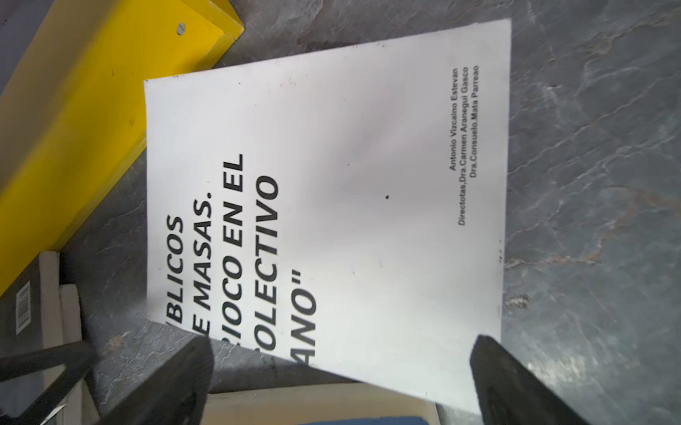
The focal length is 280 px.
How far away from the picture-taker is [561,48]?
140 mm

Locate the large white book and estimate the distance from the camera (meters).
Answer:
[348,166], 0.139 meters

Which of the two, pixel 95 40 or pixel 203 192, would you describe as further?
pixel 95 40

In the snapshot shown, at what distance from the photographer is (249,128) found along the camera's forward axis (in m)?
0.160

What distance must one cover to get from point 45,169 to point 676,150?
50.0cm

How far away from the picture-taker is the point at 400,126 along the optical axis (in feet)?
0.421

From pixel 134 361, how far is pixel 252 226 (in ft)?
0.707

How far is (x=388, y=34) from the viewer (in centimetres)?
17.2

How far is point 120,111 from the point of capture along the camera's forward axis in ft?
0.828

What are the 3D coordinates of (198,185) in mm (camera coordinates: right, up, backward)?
(-89, 17, -178)

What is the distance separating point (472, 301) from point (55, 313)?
1.223 ft

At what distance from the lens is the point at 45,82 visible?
0.296m

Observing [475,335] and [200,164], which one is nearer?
[475,335]

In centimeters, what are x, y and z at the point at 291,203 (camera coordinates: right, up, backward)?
(-2.6, 0.5, -15.3)

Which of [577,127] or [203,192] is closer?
[577,127]

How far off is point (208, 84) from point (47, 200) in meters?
0.275

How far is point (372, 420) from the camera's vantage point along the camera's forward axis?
16.2 centimetres

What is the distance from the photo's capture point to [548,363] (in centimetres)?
15.2
